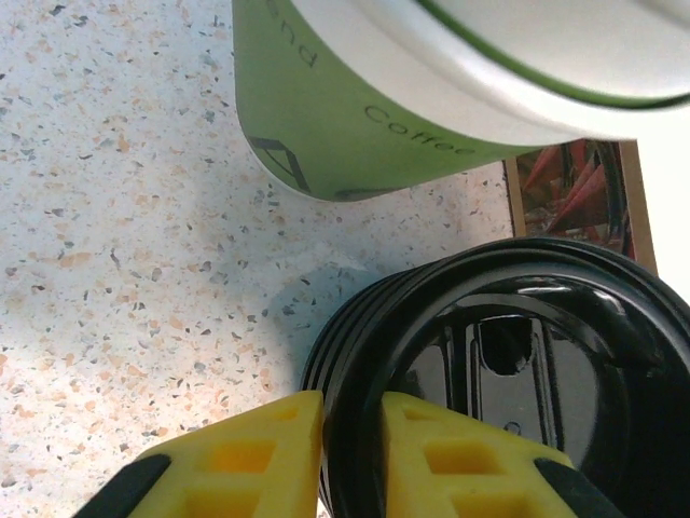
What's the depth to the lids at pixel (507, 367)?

approx. 11.0 centimeters

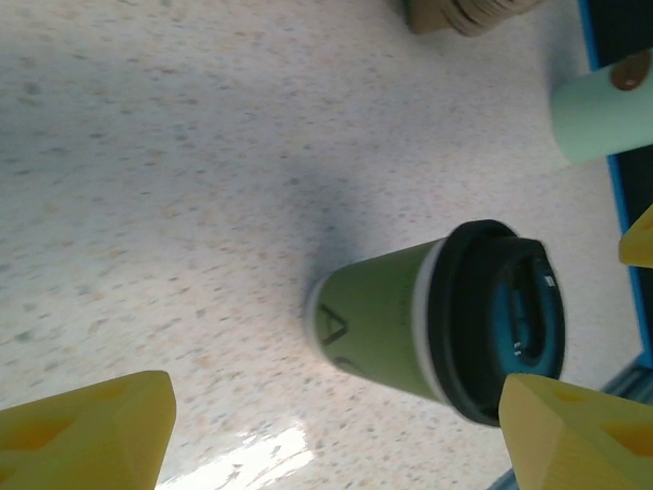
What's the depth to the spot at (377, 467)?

approx. 27.1 centimeters

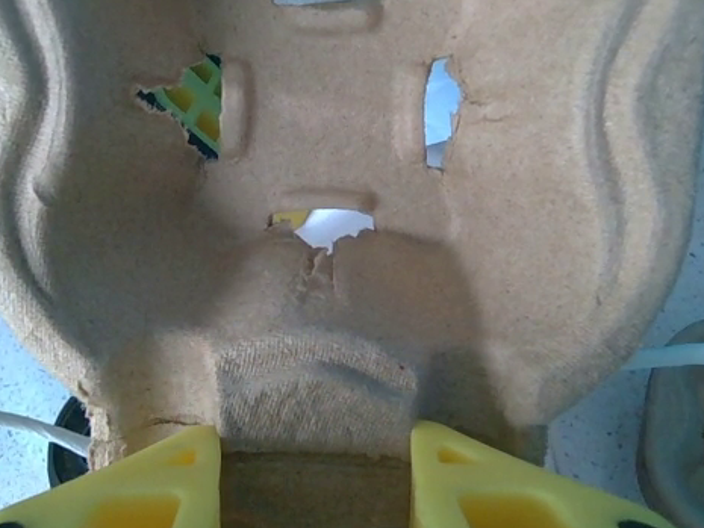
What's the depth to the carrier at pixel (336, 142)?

approx. 11.9 centimeters

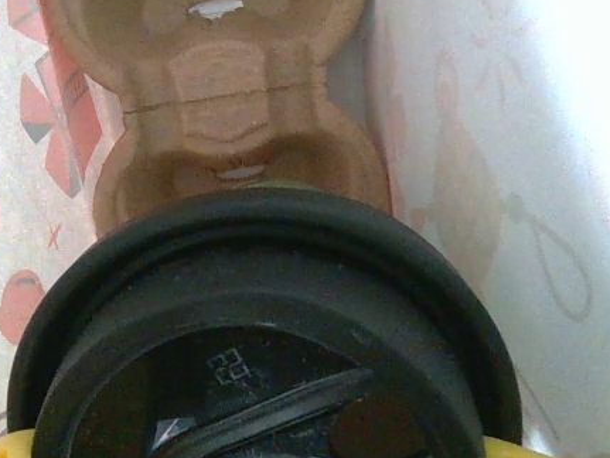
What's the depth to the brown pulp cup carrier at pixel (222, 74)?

approx. 19.1 centimeters

